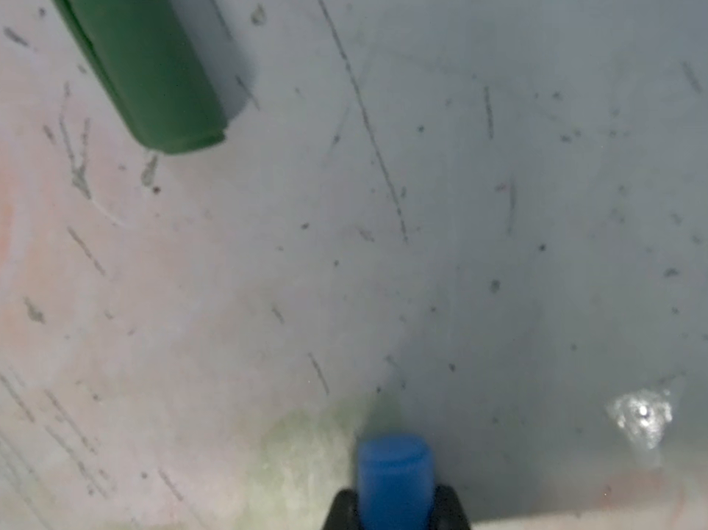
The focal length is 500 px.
Input: Is the blue cap at x=392, y=460 higher or lower than the gripper's aim point in the wrist camera, and by what distance? In mm, please. A rough figure will do.
Output: up by 16 millimeters
